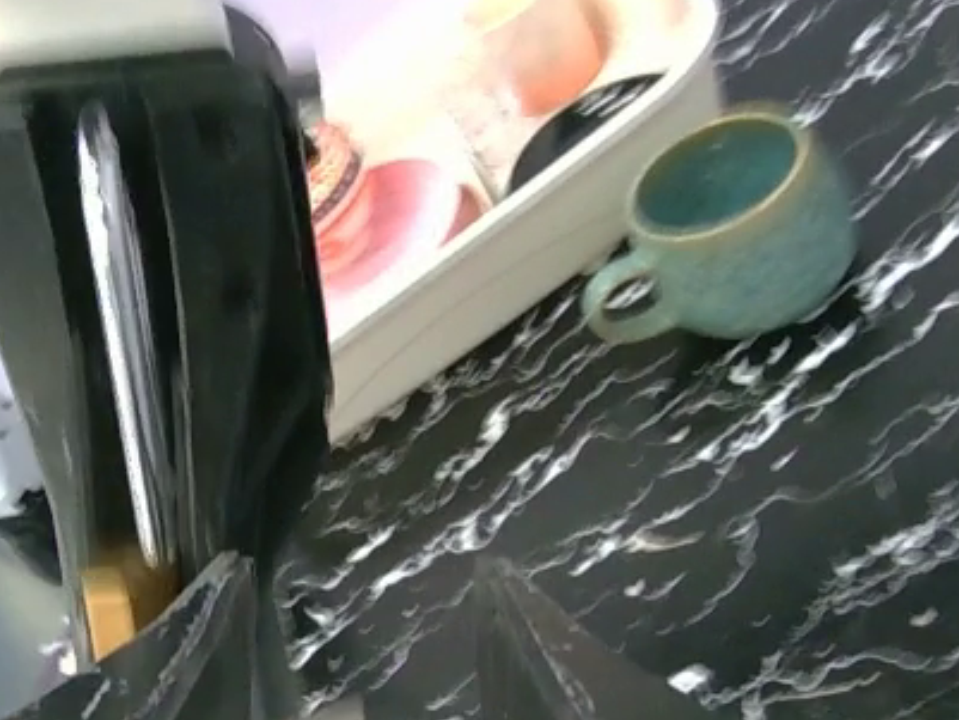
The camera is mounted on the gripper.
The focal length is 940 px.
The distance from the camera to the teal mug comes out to 45 cm.
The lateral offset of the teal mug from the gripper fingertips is 18 cm to the right.
